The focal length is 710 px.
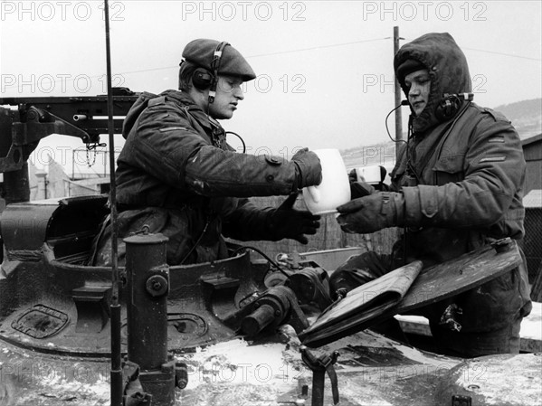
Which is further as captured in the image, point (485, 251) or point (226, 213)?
point (226, 213)

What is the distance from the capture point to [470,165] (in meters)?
3.49

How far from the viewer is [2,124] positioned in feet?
34.0

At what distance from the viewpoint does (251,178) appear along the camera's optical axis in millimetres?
3377

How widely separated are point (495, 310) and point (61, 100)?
326 inches

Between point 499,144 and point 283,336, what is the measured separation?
1.41 metres

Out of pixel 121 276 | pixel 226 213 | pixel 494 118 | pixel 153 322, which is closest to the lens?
pixel 153 322

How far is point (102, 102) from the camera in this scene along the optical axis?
1031 cm

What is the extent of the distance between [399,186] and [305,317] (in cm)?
115

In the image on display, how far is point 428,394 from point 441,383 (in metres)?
0.07

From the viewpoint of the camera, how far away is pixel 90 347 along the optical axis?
3.28 metres

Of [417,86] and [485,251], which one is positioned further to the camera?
[417,86]

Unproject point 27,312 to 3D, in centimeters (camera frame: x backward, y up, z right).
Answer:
(-370, -57, -126)

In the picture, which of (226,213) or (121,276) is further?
(226,213)

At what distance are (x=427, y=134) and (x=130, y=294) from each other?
2.11 metres

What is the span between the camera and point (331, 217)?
1278 cm

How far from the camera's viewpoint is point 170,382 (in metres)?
2.49

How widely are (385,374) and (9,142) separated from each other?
8.64m

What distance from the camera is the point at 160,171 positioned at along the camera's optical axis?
3513 millimetres

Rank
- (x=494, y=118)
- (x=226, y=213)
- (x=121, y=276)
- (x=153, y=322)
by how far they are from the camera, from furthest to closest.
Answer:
1. (x=226, y=213)
2. (x=494, y=118)
3. (x=121, y=276)
4. (x=153, y=322)

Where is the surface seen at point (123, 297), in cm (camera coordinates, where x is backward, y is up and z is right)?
(-347, -46, -72)

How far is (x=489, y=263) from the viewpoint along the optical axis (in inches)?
118

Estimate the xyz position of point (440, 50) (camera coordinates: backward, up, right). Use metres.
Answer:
(-3.80, 0.82, 0.90)
